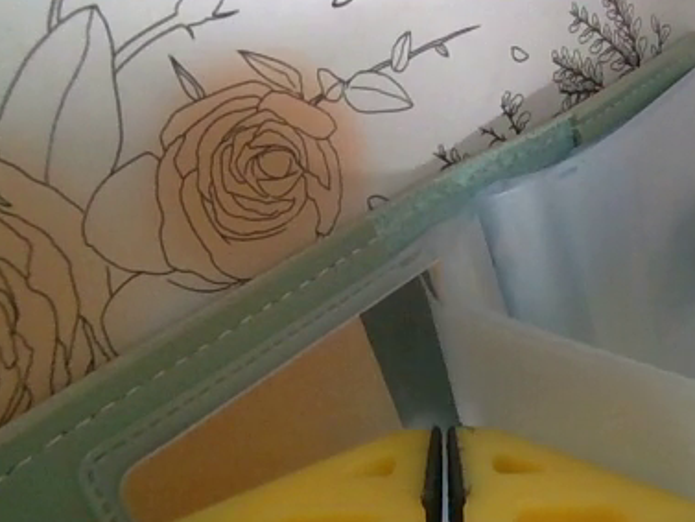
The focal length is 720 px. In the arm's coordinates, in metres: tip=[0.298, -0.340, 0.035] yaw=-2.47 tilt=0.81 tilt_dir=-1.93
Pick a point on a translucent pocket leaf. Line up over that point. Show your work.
Translucent pocket leaf: pixel (611, 395)
Spot straight below the gripper: (394, 433)
Gap right in the image ~ 0.013 m
Gap up in the image ~ 0.009 m
Image right, in the arm's axes = (cos(yaw), sin(yaw)) = (cos(-2.47), sin(-2.47)) = (-0.783, -0.622)
Image up, in the arm's axes = (-sin(yaw), cos(yaw)) = (0.622, -0.783)
Move = gap right * image right + gap up * image up = 0.013 * (-0.783, -0.622) + 0.009 * (0.622, -0.783) = (-0.005, -0.015) m
Goal = tip + move = (0.298, -0.340) + (-0.005, -0.015) = (0.293, -0.355) m
Distance to move = sqrt((-0.005)**2 + (-0.015)**2) = 0.016 m
Lined up already (within 0.02 m)? 0.016 < 0.02, so yes
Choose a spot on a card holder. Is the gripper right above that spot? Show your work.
Card holder: pixel (205, 369)
Spot straight below the gripper: (394, 433)
Gap right in the image ~ -0.027 m
Gap up in the image ~ 0.015 m
Image right, in the arm's axes = (cos(yaw), sin(yaw)) = (cos(-2.47), sin(-2.47)) = (-0.783, -0.622)
Image up, in the arm's axes = (-sin(yaw), cos(yaw)) = (0.622, -0.783)
Move = gap right * image right + gap up * image up = -0.027 * (-0.783, -0.622) + 0.015 * (0.622, -0.783) = (0.030, 0.005) m
Goal = tip + move = (0.298, -0.340) + (0.030, 0.005) = (0.328, -0.335) m
Distance to move = sqrt(0.030**2 + 0.005**2) = 0.030 m
Lined up (within 0.02 m)? 0.030 >= 0.02, so no
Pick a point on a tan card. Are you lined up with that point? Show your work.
Tan card: pixel (270, 425)
Spot straight below the gripper: (394, 433)
Gap right in the image ~ -0.018 m
Gap up in the image ~ 0.006 m
Image right, in the arm's axes = (cos(yaw), sin(yaw)) = (cos(-2.47), sin(-2.47)) = (-0.783, -0.622)
Image up, in the arm's axes = (-sin(yaw), cos(yaw)) = (0.622, -0.783)
Move = gap right * image right + gap up * image up = -0.018 * (-0.783, -0.622) + 0.006 * (0.622, -0.783) = (0.018, 0.006) m
Goal = tip + move = (0.298, -0.340) + (0.018, 0.006) = (0.316, -0.334) m
Distance to move = sqrt(0.018**2 + 0.006**2) = 0.019 m
Lined up (within 0.02 m)? 0.019 < 0.02, so yes
